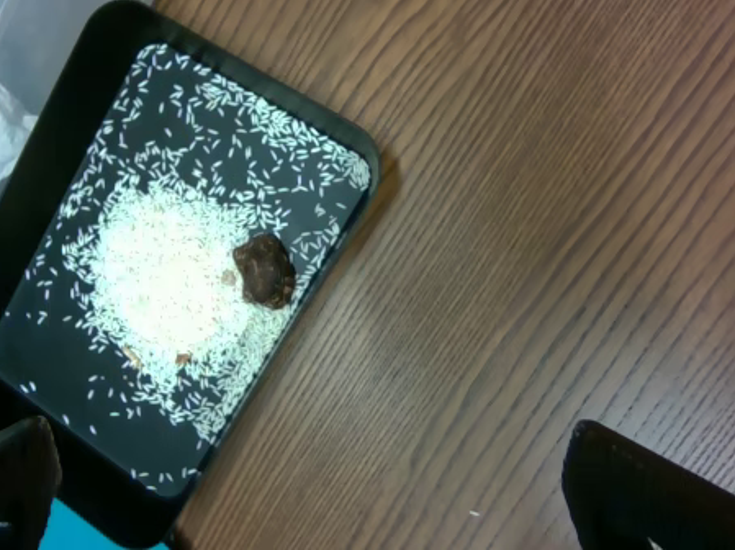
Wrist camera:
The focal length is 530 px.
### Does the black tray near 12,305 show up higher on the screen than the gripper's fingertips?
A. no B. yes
B

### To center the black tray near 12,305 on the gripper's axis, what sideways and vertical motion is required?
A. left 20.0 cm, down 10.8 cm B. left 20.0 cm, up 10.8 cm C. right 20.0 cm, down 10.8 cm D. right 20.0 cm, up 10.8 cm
A

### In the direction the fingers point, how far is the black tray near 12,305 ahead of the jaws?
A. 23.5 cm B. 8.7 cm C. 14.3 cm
A

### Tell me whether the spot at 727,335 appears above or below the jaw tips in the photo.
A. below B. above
B

